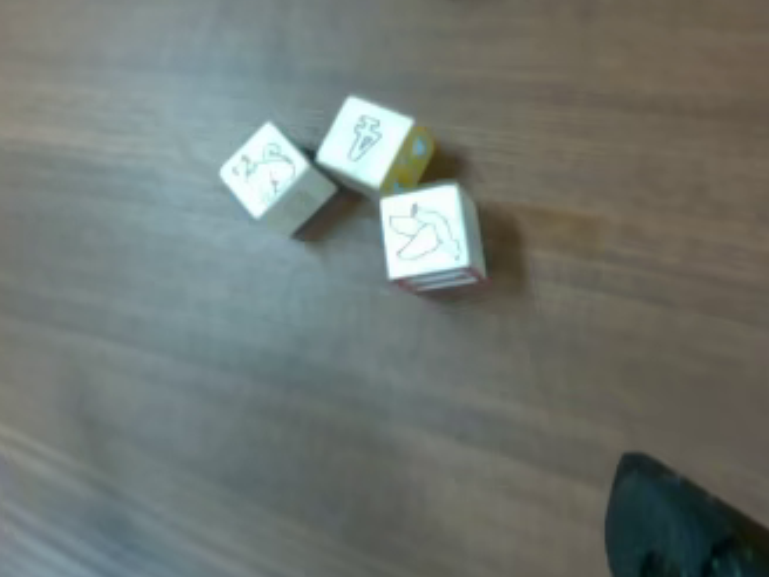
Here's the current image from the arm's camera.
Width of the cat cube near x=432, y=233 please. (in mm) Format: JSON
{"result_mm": 34}
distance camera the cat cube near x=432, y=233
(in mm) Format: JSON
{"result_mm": 265}
